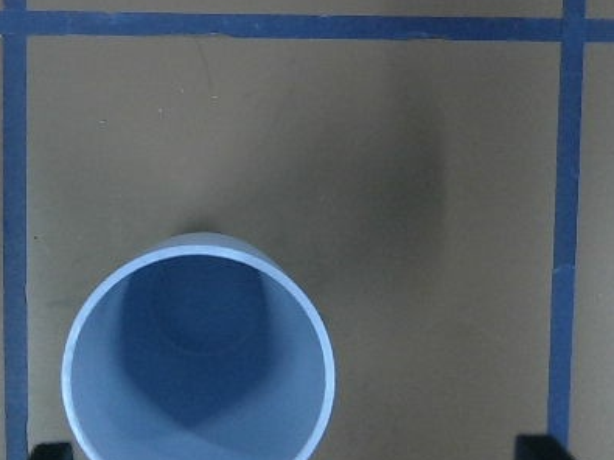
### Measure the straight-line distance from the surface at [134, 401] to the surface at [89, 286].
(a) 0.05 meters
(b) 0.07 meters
b

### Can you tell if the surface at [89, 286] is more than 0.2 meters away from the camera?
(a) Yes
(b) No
a

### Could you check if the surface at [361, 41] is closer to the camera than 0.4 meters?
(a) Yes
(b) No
a

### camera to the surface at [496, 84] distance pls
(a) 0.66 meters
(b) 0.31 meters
b

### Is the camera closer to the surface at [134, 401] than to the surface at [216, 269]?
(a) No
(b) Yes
b

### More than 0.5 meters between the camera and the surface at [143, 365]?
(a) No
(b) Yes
a

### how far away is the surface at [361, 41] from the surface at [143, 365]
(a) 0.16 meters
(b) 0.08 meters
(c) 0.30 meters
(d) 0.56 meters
a

